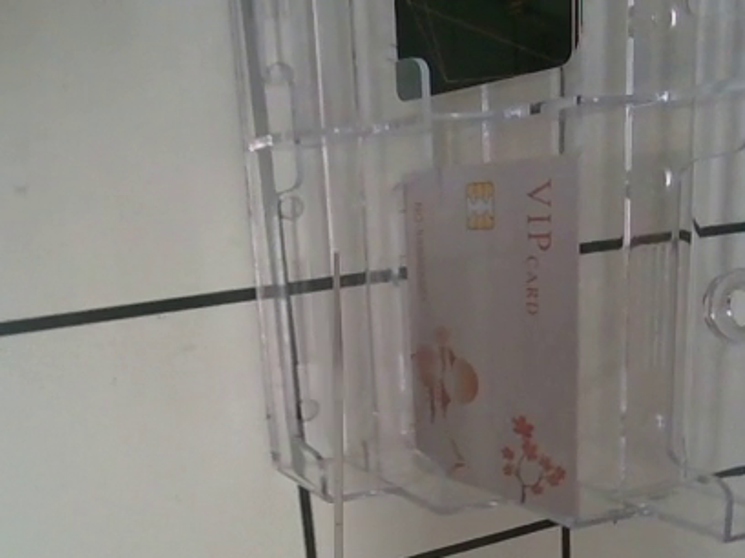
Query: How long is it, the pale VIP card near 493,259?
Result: It's 8.4 cm long.
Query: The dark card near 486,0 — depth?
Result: I'd estimate 16.2 cm.
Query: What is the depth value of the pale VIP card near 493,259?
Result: Around 17.7 cm.
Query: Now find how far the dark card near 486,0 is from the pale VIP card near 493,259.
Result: Best guess: 5.9 cm.
